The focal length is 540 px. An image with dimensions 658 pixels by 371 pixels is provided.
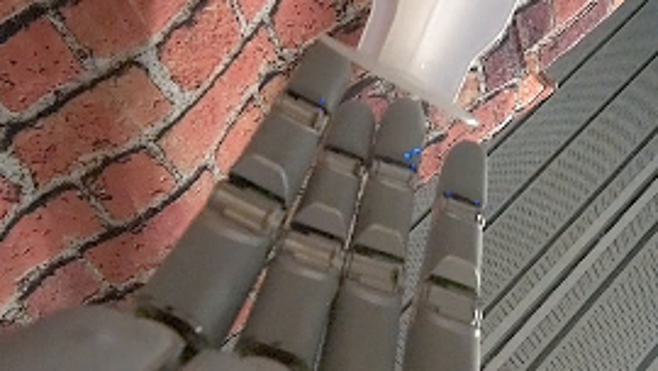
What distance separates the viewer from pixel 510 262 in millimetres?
1505

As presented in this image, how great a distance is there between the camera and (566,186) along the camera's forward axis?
1599 millimetres

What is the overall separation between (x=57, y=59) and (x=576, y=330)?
4.094 feet

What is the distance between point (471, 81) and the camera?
0.772 meters

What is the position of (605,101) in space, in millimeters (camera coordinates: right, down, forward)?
(935, -261, 1760)

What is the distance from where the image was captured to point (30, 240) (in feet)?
2.148

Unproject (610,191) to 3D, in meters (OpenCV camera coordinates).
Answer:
(0.846, 0.015, 1.535)

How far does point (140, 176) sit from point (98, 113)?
0.072 m

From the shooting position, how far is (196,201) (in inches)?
26.65

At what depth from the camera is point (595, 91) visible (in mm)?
1771

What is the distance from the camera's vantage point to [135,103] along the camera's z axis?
594 millimetres

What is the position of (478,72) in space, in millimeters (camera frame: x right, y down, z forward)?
(215, -146, 766)

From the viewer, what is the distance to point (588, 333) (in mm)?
1294

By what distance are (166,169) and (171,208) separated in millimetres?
48

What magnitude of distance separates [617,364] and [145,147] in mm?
1168

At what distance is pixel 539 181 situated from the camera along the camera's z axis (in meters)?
1.646
